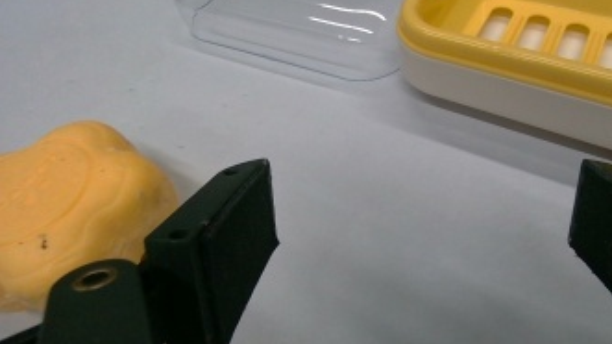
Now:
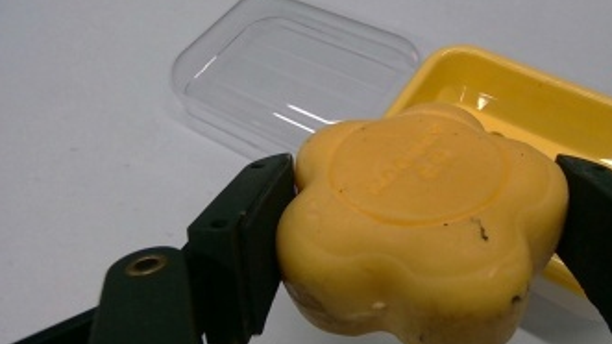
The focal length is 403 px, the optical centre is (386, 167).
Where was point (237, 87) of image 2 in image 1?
[248, 12]
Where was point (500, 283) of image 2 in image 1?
moved
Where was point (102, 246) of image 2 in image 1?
hidden
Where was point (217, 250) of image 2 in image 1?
on the gripper
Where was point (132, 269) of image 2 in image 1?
on the gripper
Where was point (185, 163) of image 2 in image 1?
[195, 81]
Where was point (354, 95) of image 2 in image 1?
[375, 6]
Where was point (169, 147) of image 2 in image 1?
[176, 69]
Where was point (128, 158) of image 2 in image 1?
[132, 82]
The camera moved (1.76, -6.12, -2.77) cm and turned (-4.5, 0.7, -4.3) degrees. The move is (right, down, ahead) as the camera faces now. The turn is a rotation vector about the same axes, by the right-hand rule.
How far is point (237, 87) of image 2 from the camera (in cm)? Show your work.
Match in image 1: (248, 12)
Lens distortion: small
Without the rotation = (248, 12) rotated by (4.5, -0.7, 4.3) degrees = (251, -37)
Disparity in y = -37 − 87 = -124 px
Pixels from centre = -37 − 167 = -204 px
Depth = (focal length × move down − pixels from centre × move ahead) ÷ disparity = (403 × (-6.12) − (-204) × (-2.77)) ÷ (-124) = (-2466.36 − 565.08) ÷ (-124) = -3031.44 ÷ (-124) = 24.4 cm
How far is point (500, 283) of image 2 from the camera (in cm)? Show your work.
Match in image 1: it moved, so can't triangulate
Estimated depth ≈ 6.6 cm
